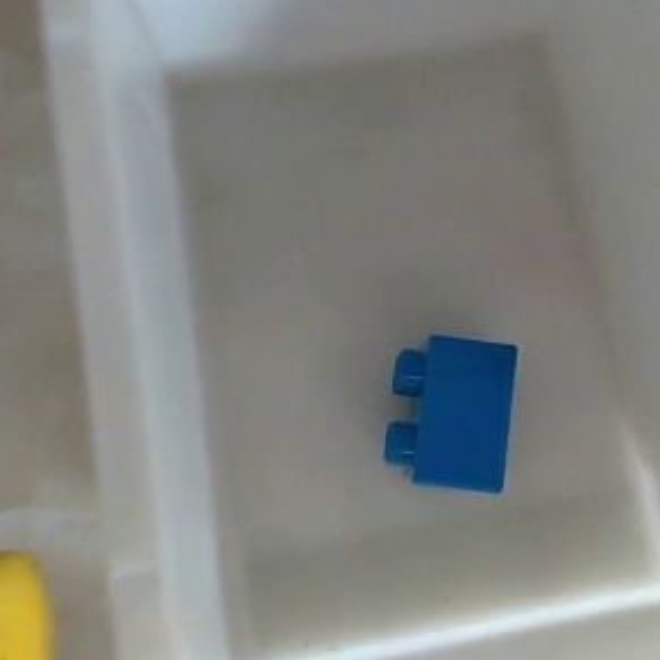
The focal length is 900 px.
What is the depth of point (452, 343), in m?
0.191
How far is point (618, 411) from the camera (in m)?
0.221
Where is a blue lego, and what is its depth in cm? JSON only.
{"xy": [454, 445], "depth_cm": 18.7}
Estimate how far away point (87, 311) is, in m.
0.143
